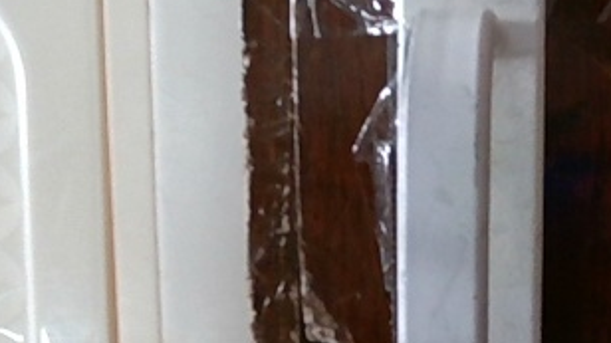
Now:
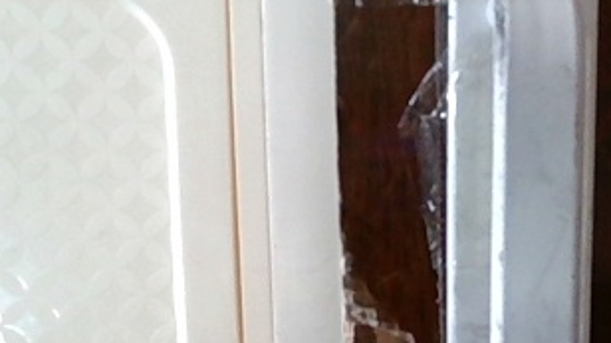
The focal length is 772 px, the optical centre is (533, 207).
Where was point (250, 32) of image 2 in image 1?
[132, 26]
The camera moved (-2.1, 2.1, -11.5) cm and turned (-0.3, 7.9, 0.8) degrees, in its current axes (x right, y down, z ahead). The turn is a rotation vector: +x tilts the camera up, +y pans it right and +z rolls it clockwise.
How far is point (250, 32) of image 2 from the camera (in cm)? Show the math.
Match in image 1: (132, 26)
Lens distortion: small
With the camera's turn undone = (132, 26) rotated by (0.3, -7.9, -0.8) degrees = (-18, 12)
Shift in x = -18 − 250 = -268 px
Pixels from centre = -18 − 533 = -551 px
Depth = (focal length × move right − pixels from centre × move ahead) / shift = (772 × (-2.1) − (-551) × (-11.5)) / (-268) = (-1621.2 − 6336.5) / (-268) = -7957.7 / (-268) = 29.7 cm
